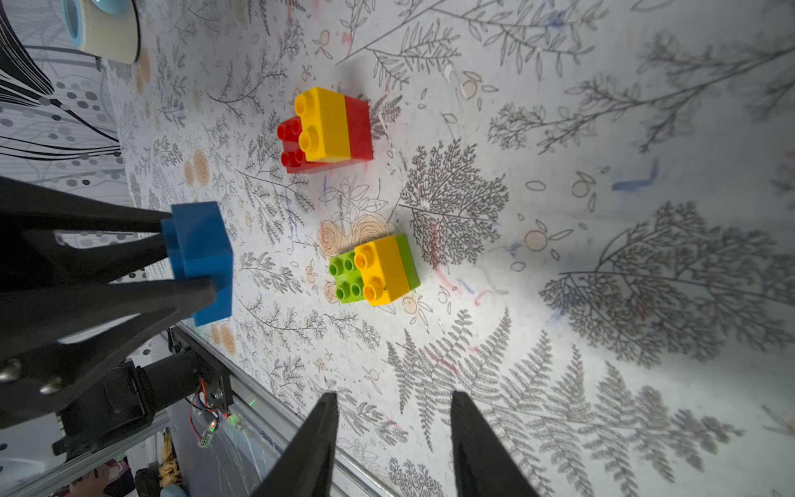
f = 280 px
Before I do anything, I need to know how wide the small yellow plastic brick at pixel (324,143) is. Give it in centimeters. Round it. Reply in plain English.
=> The small yellow plastic brick at pixel (324,143) is roughly 2 centimeters across.
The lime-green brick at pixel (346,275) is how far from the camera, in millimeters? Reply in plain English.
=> The estimated depth of the lime-green brick at pixel (346,275) from the camera is 190 millimeters.
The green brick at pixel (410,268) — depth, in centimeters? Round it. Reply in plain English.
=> Looking through the camera, the green brick at pixel (410,268) is about 16 centimeters away.
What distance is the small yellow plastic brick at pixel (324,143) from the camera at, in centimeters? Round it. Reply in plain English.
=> The range from the camera to the small yellow plastic brick at pixel (324,143) is 14 centimeters.
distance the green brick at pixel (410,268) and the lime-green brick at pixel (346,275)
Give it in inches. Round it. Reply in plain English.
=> Taking depth into account, the green brick at pixel (410,268) and the lime-green brick at pixel (346,275) are 2 inches apart.
